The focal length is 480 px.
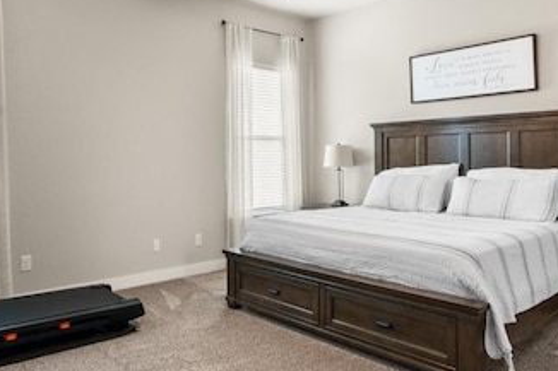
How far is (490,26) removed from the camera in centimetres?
463

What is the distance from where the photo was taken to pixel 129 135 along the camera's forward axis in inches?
177

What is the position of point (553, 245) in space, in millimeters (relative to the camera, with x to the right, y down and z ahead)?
(1876, 408, 3466)

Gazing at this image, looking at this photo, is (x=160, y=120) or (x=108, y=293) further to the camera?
(x=160, y=120)

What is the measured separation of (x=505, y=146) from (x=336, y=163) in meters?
1.73

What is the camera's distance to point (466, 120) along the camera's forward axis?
469 cm

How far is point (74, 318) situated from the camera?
307 centimetres

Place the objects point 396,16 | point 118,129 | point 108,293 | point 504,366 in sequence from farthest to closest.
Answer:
point 396,16, point 118,129, point 108,293, point 504,366

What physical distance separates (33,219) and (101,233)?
61cm

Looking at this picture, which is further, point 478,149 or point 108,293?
point 478,149

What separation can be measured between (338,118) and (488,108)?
5.86ft

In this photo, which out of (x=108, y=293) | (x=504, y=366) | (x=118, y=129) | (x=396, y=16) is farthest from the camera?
(x=396, y=16)

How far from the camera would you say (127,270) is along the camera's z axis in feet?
14.7

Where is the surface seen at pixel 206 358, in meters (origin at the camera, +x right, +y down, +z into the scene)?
(-0.45, 1.05, 2.94)

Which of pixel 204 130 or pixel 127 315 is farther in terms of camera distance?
pixel 204 130

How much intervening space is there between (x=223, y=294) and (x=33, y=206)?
5.79ft

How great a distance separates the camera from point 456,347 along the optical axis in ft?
8.39

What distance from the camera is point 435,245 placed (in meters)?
2.80

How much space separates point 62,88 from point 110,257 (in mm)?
1559

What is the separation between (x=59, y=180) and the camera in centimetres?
402

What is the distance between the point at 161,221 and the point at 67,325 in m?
1.78

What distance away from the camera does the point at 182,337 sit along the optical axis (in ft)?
10.7

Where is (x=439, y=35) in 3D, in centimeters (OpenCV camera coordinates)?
(161, -153, 498)
